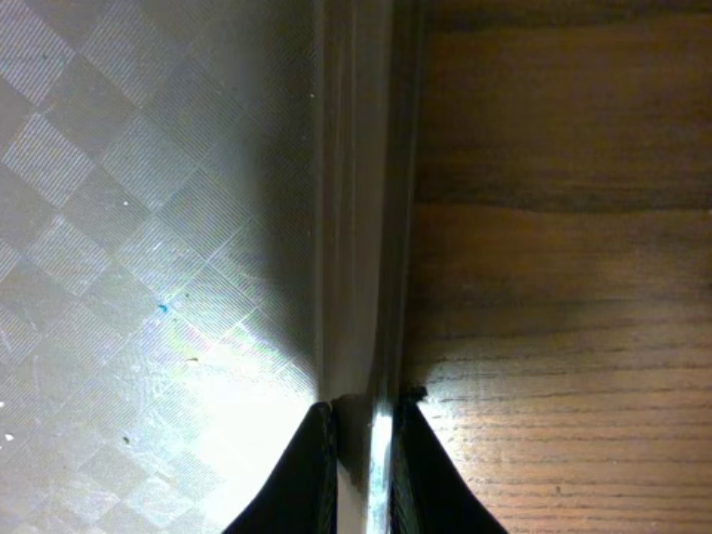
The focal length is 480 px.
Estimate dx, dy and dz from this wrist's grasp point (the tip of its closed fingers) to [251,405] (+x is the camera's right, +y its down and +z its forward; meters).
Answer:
(-0.020, -0.007, 0.001)

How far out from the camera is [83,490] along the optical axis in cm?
10.8

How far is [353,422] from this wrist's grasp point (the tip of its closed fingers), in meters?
0.008

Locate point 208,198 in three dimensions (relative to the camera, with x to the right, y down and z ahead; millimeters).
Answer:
(-24, -11, 80)

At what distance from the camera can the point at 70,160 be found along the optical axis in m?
0.078

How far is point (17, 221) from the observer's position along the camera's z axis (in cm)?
8.2

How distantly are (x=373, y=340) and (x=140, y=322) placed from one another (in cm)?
4.4

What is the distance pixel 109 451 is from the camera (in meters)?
0.103

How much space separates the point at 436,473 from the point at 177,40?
0.072m

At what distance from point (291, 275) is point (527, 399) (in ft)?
0.182

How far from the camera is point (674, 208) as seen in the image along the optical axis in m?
0.082

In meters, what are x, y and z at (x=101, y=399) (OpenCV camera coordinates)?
(-0.052, 0.027, 0.097)

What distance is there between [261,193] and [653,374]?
84mm

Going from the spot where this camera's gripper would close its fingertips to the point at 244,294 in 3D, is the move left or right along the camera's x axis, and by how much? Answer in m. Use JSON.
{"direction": "left", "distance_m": 0.019}

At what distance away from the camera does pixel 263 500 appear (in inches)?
2.42

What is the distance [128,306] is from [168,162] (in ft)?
0.095

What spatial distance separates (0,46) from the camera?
71 millimetres

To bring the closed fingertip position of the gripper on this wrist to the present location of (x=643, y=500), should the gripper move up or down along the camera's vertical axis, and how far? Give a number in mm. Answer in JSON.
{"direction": "down", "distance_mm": 18}

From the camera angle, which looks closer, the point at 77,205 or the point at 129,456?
the point at 77,205

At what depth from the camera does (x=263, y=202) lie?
80 mm

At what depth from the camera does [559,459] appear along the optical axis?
0.344 ft

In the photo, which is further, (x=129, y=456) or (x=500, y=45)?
(x=129, y=456)

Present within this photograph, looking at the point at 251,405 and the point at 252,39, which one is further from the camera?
the point at 251,405

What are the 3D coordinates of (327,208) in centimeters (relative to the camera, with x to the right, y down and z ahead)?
(-0.5, -1.0, 7.9)
